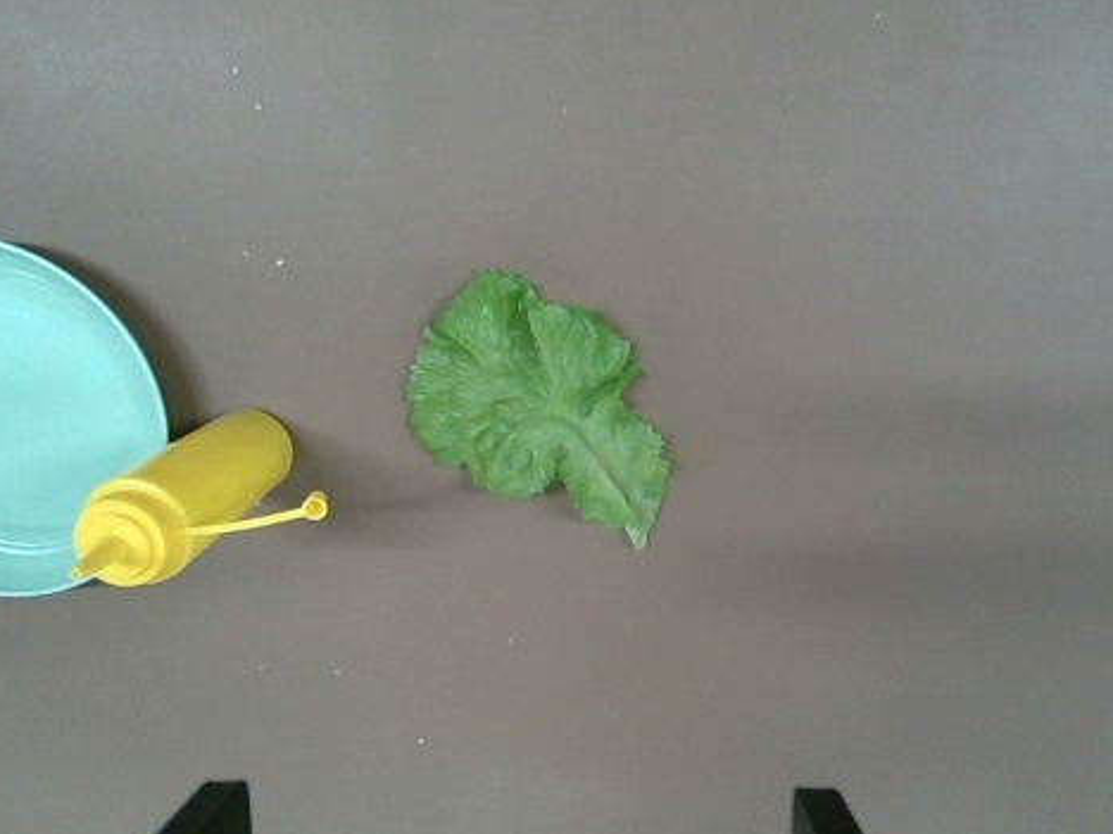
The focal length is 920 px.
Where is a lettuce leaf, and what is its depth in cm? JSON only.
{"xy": [533, 405], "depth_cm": 49.5}
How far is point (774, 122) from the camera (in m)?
0.463
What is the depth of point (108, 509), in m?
0.366
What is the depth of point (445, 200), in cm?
47.5
